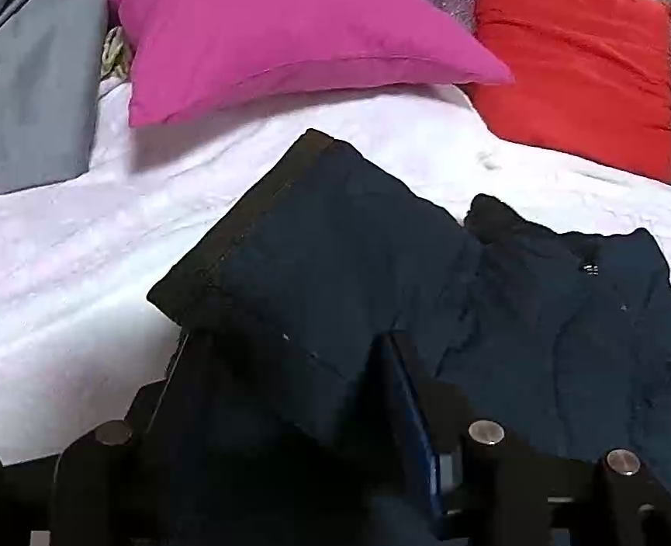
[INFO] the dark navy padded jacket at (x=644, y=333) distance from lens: 26.6 centimeters
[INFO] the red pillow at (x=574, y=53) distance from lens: 66.0 centimeters
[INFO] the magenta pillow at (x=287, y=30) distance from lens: 36.8 centimeters
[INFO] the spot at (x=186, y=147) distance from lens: 45.4 centimeters
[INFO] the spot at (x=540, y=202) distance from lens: 47.5 centimeters
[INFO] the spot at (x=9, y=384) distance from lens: 21.9 centimeters
